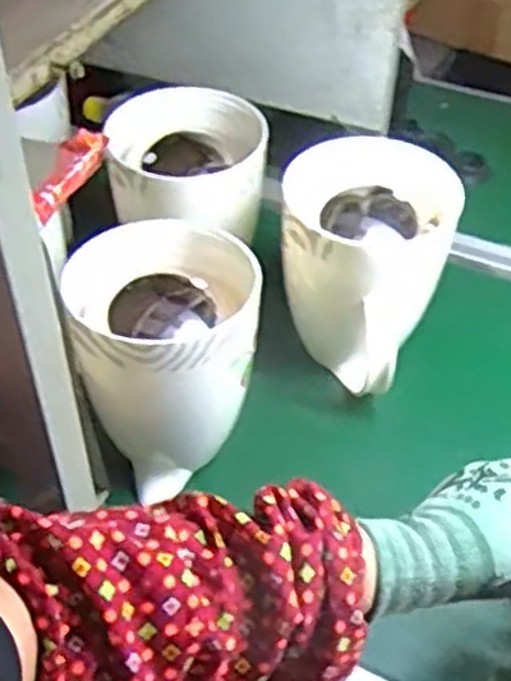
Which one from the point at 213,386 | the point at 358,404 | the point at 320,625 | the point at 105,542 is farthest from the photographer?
the point at 358,404

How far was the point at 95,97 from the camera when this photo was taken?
0.862 m

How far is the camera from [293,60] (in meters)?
0.844

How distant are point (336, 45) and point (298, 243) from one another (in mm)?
242

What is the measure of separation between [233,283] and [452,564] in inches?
11.72

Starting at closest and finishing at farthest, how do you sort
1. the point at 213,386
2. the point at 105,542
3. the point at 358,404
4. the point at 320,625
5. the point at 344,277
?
1. the point at 105,542
2. the point at 320,625
3. the point at 213,386
4. the point at 344,277
5. the point at 358,404

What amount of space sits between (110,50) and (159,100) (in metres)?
0.126

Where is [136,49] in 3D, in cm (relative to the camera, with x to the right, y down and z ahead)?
(-11.4, -27.4, 82.6)

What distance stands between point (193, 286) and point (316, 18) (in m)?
0.326

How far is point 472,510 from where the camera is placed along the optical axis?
0.460 meters

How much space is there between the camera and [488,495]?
18.40 inches

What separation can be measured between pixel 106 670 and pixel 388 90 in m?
0.649

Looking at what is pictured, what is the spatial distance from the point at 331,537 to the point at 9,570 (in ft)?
0.512

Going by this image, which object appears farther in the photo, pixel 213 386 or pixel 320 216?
pixel 320 216

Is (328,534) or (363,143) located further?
(363,143)

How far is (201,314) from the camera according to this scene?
643 mm

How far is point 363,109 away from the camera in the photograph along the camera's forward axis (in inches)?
34.00

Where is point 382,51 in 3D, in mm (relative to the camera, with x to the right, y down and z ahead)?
(118, -268, 827)

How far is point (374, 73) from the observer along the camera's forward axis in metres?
0.841

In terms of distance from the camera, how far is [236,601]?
1.297ft

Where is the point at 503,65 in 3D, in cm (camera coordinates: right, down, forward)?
(38.3, -42.1, 137.1)

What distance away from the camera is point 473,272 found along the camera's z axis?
34.22 inches

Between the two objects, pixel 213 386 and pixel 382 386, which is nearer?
pixel 213 386
